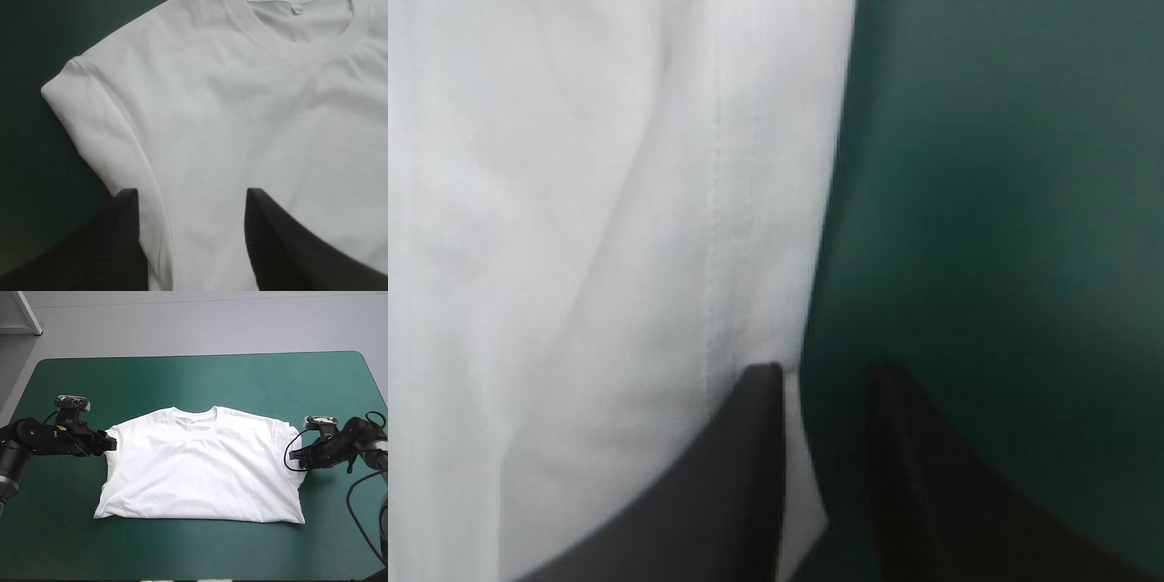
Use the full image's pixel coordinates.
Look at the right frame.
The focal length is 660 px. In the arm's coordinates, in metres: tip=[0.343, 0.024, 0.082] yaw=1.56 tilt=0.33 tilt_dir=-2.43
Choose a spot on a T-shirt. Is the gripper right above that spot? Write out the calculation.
T-shirt: pixel (563, 218)
Spot straight below the gripper: (824, 407)
Offset right in the image ≈ -0.051 m
Offset up in the image ≈ 0.034 m
Image right, in the arm's axes = (cos(yaw), sin(yaw)) = (cos(1.56), sin(1.56)) = (0.011, 1.000)
Image up, in the arm's axes = (-sin(yaw), cos(yaw)) = (-1.000, 0.011)
Move = offset right × image right + offset up × image up = -0.051 × (0.011, 1.000) + 0.034 × (-1.000, 0.011) = (-0.035, -0.051) m
Target = tip + move = (0.343, 0.024) + (-0.035, -0.051) = (0.308, -0.027) m
Length of the move = √((-0.035)² + (-0.051)²) = 0.062 m
Lined up (within 0.02 m)? 0.062 ≥ 0.02, so no
